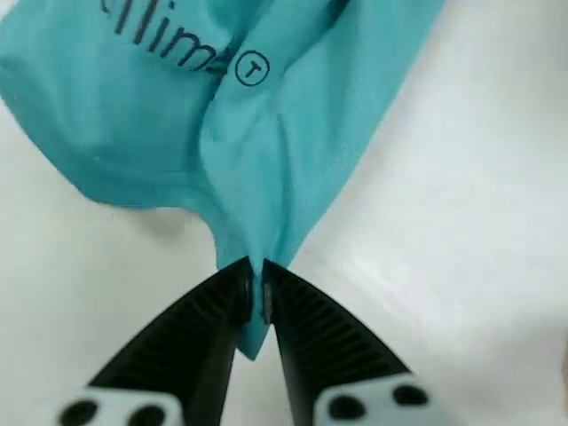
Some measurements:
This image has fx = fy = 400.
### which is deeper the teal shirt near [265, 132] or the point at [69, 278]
the point at [69, 278]

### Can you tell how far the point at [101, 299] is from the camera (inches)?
9.8 inches

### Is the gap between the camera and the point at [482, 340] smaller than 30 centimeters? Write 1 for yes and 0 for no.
1

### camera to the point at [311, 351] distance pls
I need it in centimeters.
9.3 centimeters

